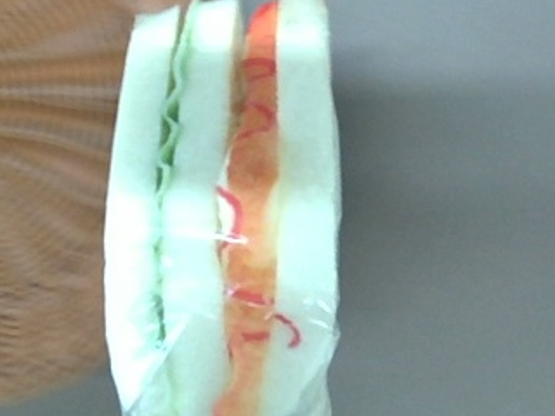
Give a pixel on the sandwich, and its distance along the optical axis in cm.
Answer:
(224, 236), 12.7 cm

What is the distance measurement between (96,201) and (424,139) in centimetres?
16.1

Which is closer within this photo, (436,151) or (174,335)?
(174,335)

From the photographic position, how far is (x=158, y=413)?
0.126m

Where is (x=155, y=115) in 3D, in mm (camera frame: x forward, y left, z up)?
(142, 26, 20)

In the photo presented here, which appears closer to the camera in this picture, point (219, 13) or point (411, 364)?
point (219, 13)

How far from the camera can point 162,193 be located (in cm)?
13.0

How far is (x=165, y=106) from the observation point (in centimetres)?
14.2

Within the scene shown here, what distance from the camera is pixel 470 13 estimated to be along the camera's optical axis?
0.297 m

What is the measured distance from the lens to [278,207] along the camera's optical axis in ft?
0.415

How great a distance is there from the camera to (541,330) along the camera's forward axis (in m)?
0.345

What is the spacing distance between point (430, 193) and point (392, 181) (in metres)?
0.019

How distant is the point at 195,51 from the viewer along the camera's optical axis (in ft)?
0.490

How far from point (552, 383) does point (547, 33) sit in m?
0.181

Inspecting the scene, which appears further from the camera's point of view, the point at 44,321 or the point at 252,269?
the point at 44,321

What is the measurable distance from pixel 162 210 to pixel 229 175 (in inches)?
0.57

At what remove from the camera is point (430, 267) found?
338 mm

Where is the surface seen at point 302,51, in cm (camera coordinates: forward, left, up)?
(14.5, -0.5, 3.4)
